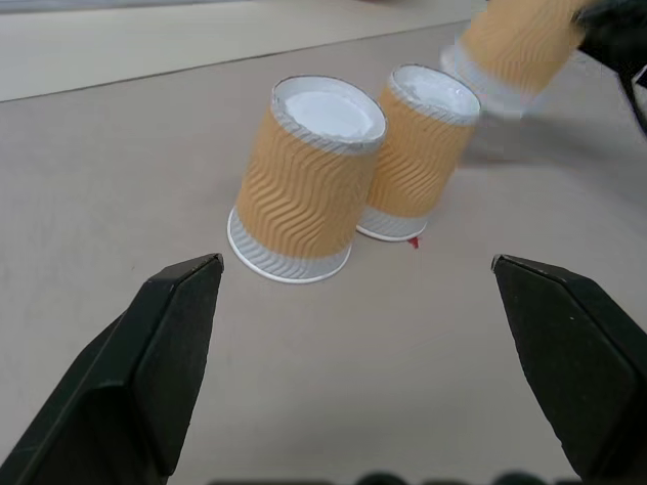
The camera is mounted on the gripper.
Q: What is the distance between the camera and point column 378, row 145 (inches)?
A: 6.8 inches
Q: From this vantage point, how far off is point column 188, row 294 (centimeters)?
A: 7.7 centimeters
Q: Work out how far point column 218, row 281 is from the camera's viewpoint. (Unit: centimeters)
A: 9.6 centimeters
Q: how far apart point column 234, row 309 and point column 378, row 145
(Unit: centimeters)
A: 10.1 centimeters
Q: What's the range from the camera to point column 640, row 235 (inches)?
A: 13.2 inches
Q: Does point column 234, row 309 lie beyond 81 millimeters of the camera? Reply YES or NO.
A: YES
